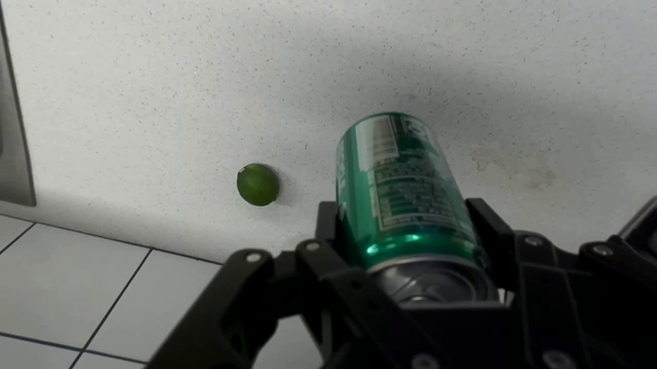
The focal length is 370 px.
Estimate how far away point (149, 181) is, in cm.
60.2
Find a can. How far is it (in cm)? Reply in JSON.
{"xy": [409, 236], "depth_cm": 12.4}
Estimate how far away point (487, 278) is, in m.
0.125
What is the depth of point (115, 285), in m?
0.597
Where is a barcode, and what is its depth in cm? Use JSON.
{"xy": [375, 134], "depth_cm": 17.5}
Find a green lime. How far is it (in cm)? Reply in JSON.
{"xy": [258, 186], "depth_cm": 53.9}
